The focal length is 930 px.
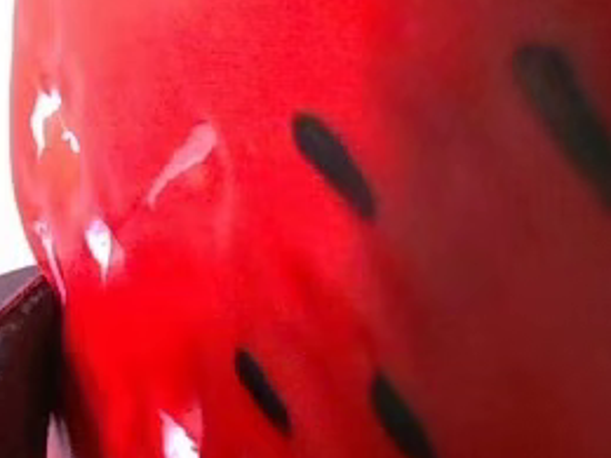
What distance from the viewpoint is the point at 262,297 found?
0.067m

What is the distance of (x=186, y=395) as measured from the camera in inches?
2.87

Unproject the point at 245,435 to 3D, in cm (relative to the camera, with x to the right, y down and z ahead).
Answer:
(-0.5, 1.5, 6.9)

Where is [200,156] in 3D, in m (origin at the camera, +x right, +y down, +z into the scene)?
(-0.008, -0.005, 0.069)

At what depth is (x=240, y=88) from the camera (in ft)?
0.214

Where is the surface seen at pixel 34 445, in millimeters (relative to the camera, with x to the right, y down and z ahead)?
(-24, 19, 80)

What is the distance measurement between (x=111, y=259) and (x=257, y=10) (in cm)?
2.8

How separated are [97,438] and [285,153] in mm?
36

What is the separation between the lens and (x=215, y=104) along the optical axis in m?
0.067

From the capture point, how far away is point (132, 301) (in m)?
0.077

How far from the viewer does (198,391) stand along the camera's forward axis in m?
0.072

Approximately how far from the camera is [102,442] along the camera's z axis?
0.273 feet

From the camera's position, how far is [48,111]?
0.093 m

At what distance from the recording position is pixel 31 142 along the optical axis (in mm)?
102
